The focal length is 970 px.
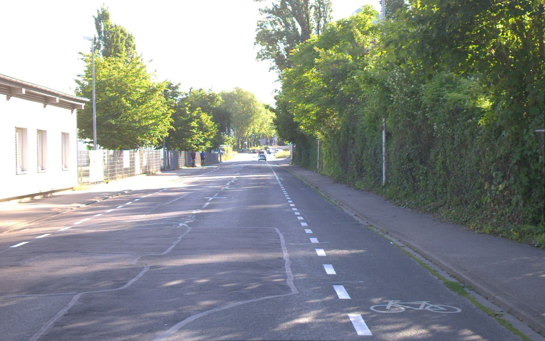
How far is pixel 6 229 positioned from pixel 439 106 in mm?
10333

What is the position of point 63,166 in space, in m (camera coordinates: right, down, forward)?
(-7.70, -0.03, 36.21)

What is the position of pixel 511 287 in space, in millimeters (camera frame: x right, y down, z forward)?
(2704, 1339, 10923)

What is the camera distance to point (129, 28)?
75606 millimetres

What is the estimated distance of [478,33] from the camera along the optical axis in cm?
1713

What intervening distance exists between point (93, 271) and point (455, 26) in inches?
293

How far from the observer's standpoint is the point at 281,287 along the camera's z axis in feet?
36.7

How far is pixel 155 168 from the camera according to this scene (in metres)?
67.2

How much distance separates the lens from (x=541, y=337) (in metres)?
8.50

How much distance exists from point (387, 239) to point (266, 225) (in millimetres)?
3636

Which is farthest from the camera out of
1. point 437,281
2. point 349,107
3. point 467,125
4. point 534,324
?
point 349,107

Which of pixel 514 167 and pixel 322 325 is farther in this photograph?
pixel 514 167

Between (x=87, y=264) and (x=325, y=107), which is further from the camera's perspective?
(x=325, y=107)

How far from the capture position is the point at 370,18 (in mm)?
51157

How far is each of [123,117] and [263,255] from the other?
42707mm

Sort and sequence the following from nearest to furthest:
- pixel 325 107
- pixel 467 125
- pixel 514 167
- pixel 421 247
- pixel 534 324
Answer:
1. pixel 534 324
2. pixel 421 247
3. pixel 514 167
4. pixel 467 125
5. pixel 325 107

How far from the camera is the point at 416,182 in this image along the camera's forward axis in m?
27.3

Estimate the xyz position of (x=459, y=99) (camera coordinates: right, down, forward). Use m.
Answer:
(4.27, -1.52, 22.01)

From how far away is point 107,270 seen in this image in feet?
41.7

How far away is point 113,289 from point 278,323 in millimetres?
2689

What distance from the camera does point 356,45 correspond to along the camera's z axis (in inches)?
1747

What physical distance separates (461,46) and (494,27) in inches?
45.2
